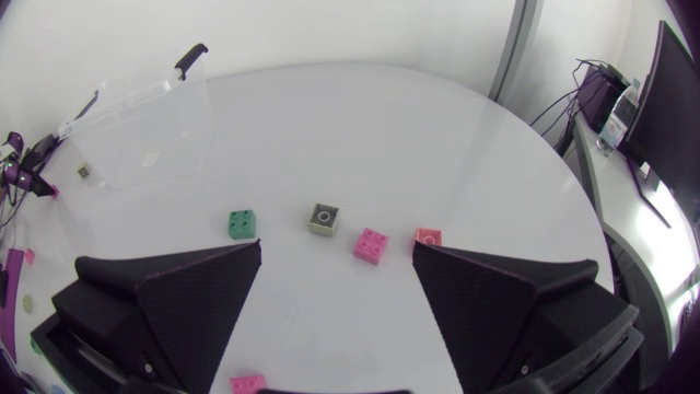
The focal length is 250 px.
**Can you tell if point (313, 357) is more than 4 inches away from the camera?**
Yes.

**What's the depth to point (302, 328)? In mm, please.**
It's about 227 millimetres away.

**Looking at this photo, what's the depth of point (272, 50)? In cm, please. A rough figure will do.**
Point (272, 50) sits about 60 centimetres away.

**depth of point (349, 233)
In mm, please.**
Somewhere near 303 millimetres.

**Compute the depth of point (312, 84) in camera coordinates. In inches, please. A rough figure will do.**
Depth: 22 inches.

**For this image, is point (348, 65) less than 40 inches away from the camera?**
Yes.

